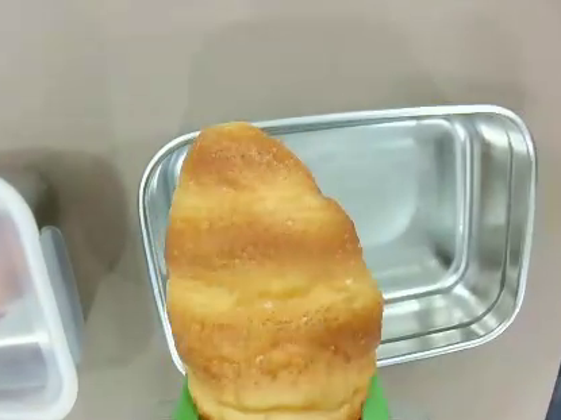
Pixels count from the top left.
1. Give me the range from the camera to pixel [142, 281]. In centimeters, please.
~27cm
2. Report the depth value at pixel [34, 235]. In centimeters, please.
~19cm
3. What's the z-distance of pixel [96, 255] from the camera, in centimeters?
~26cm
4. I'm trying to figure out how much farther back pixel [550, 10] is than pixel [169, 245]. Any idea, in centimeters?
~14cm
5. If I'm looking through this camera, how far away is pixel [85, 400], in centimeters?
~29cm
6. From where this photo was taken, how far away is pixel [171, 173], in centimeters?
~21cm
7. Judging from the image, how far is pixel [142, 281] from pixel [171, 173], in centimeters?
~8cm
